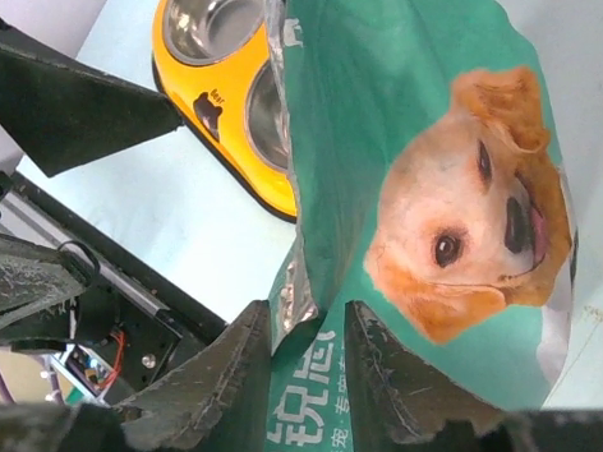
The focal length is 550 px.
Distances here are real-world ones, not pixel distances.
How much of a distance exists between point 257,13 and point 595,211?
0.369m

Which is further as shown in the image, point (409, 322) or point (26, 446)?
point (409, 322)

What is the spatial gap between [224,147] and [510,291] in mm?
376

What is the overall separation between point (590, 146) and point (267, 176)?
0.280 meters

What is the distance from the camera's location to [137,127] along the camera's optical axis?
0.771ft

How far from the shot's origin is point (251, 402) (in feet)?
0.324

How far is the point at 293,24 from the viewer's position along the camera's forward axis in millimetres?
156

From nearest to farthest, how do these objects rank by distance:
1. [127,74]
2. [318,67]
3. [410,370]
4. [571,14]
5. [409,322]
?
1. [410,370]
2. [318,67]
3. [409,322]
4. [571,14]
5. [127,74]

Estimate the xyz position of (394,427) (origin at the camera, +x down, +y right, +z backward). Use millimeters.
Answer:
(25, 12, -68)

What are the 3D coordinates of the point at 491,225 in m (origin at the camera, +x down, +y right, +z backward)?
(0.000, 0.071, -0.206)

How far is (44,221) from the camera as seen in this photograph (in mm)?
678

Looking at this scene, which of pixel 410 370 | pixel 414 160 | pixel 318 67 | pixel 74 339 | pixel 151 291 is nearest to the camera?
pixel 410 370

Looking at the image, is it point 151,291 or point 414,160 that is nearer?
point 414,160

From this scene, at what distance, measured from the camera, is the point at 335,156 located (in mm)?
169

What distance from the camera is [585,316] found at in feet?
1.380

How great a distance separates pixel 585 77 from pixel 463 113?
33.8 centimetres

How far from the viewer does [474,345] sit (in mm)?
232

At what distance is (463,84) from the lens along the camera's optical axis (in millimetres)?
195

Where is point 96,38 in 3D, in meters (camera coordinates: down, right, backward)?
(-0.239, -0.262, -0.715)

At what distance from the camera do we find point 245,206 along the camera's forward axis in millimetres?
569

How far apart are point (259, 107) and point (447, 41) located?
37.8cm

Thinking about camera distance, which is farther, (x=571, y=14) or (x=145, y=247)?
(x=145, y=247)

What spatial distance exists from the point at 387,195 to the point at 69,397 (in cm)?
53.9
